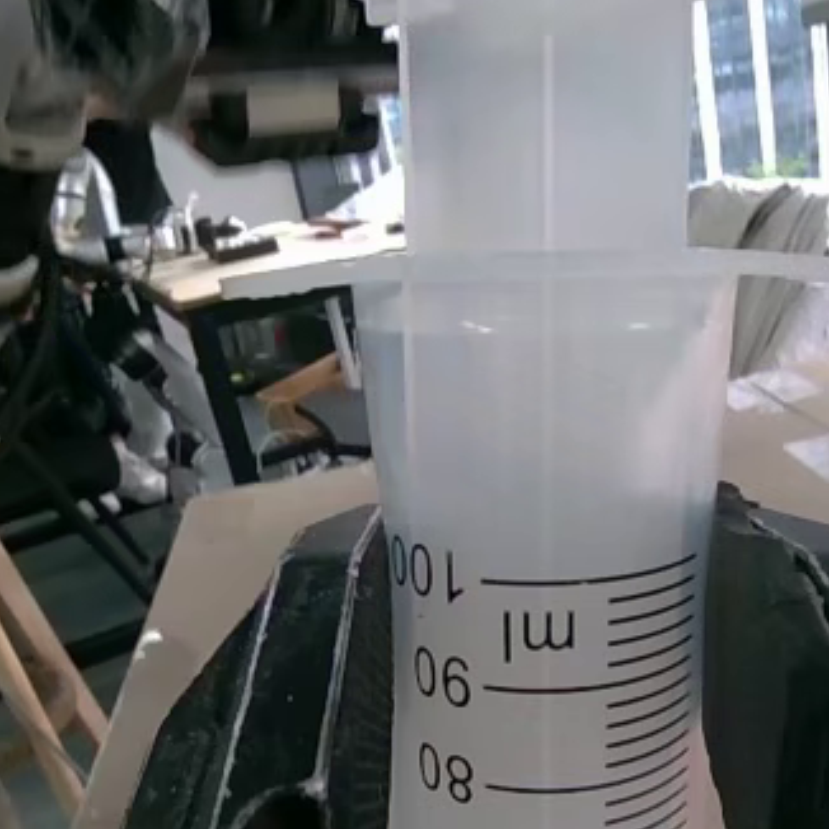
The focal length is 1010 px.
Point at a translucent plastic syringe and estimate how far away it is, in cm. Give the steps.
Pixel: (545, 349)
Opposite edges: (377, 457), (718, 457)
Apparent span = 718 - 377 = 341 px
Real span ≈ 3.1 cm
Distance = focal length * real span / apparent span = 1010 * 3.1 / 341 = 9.2 cm
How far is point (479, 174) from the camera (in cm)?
8.8
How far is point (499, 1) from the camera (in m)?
0.083
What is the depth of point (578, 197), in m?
0.085
